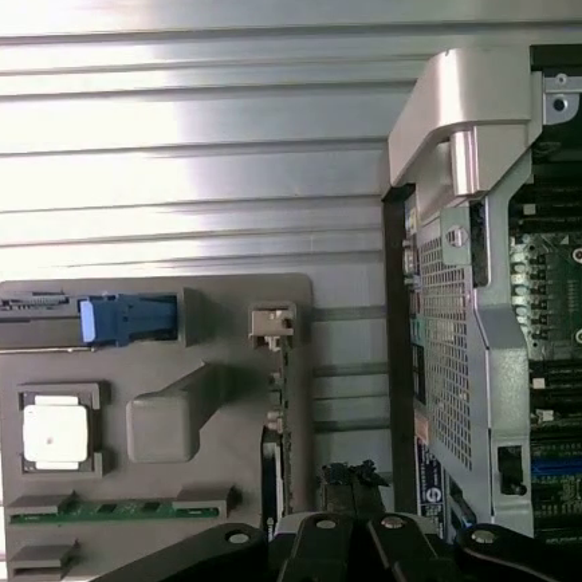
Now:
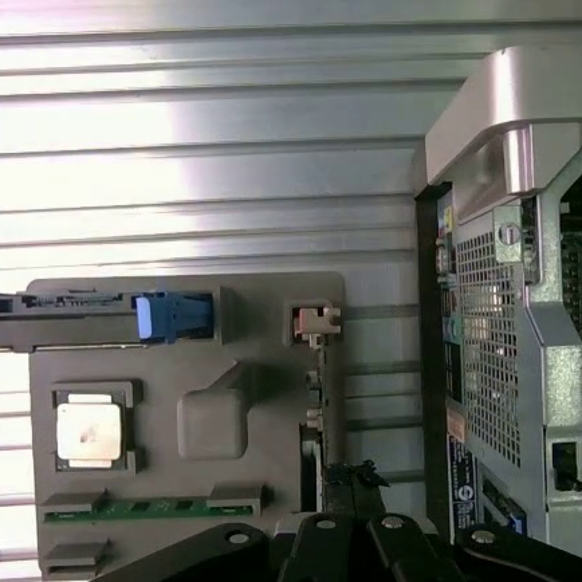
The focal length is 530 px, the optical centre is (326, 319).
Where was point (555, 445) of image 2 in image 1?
[501, 449]
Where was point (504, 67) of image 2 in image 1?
[449, 69]
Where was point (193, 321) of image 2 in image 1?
[154, 323]
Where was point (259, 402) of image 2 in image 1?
[226, 404]
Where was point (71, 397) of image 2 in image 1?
[38, 399]
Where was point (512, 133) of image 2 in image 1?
[459, 135]
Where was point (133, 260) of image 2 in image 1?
[101, 262]
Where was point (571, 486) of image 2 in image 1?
[515, 490]
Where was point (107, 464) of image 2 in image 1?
[74, 466]
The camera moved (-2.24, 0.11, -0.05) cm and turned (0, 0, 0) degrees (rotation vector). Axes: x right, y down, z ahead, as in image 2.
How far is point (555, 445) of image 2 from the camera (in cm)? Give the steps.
In image 1: (501, 449)
Lens distortion: small
Corrected for the turn = (501, 449) rotated by (0, 0, 0) degrees = (501, 449)
Shift in x = 501 - 555 = -54 px
Pixels from centre = 501 - 326 = 175 px
Depth = (focal length · move right - pixels from centre · move ahead) / shift = (530 · (-2.24) - 175 · (-0.05)) / (-54) = (-1187.2 - (-8.75)) / (-54) = -1178.45 / (-54) = 21.8 cm
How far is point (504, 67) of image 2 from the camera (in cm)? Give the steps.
In image 1: (449, 69)
Lens distortion: small
Corrected for the turn = (449, 69) rotated by (0, 0, 0) degrees = (449, 69)
Shift in x = 449 - 504 = -55 px
Pixels from centre = 449 - 326 = 123 px
Depth = (focal length · move right - pixels from centre · move ahead) / shift = (530 · (-2.24) - 123 · (-0.05)) / (-55) = (-1187.2 - (-6.15)) / (-55) = -1181.05 / (-55) = 21.5 cm
